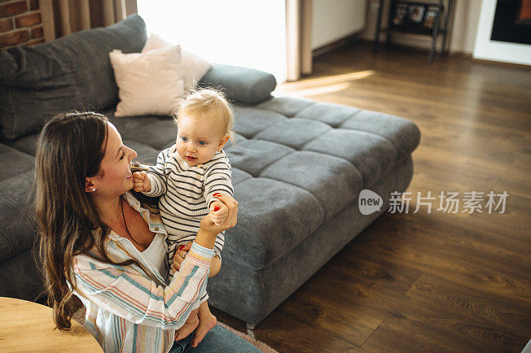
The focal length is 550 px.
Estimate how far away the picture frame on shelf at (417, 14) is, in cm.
525.4
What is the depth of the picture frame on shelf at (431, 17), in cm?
518.4
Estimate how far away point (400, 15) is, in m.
5.340
